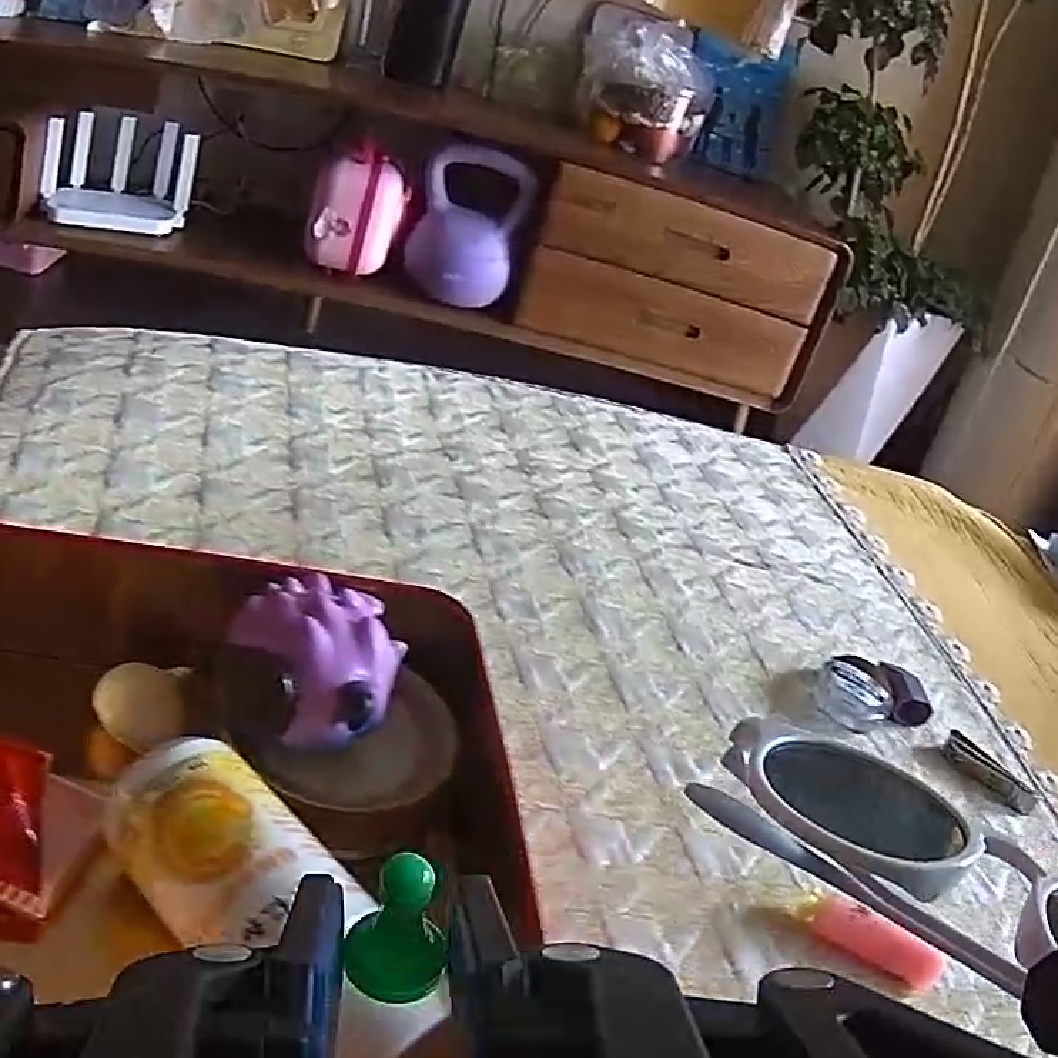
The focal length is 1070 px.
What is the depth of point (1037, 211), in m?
1.600
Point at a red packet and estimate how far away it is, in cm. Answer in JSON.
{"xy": [19, 831], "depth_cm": 27.8}
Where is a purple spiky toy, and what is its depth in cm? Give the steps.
Position in the image: (335, 658)
Edges: (284, 579), (361, 735)
Size in pixels = sqrt((361 - 284)**2 + (735 - 579)**2) = 174 px
True size ~ 5.2 cm
Distance = focal length * true size / size in pixels = 1070 * 5.2 / 174 = 32.0 cm
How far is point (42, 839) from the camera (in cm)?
28.1
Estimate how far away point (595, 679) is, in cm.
44.2
